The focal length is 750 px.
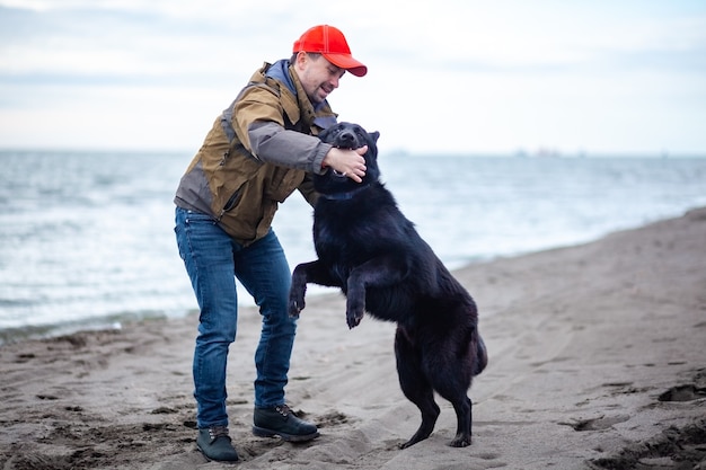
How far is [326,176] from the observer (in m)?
4.00

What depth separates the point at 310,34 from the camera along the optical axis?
387cm

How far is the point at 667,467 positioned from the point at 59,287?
9.26 metres

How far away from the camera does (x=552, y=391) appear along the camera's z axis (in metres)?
5.22

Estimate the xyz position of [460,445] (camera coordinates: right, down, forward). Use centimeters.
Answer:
(58, 114, 404)

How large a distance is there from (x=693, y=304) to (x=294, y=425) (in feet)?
17.2

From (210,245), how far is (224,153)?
49 centimetres

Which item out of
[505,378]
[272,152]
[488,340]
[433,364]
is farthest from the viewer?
[488,340]

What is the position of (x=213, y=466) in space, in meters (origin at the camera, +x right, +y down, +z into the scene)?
(-0.72, 1.19, 3.85)

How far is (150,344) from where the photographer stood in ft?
24.0

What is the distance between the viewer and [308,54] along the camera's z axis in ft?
12.7

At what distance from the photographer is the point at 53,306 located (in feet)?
31.3

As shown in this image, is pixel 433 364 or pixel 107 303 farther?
pixel 107 303

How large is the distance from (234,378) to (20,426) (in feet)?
6.19

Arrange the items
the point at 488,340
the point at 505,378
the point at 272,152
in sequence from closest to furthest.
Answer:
the point at 272,152 → the point at 505,378 → the point at 488,340

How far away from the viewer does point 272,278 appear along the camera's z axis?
4.25 m

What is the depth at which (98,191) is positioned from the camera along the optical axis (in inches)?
1323

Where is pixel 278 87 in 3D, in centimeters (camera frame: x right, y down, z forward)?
(-39, -76, 384)

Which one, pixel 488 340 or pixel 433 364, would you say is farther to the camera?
pixel 488 340

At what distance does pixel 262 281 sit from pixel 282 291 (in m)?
0.13

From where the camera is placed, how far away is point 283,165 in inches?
137

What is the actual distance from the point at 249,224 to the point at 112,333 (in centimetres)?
445
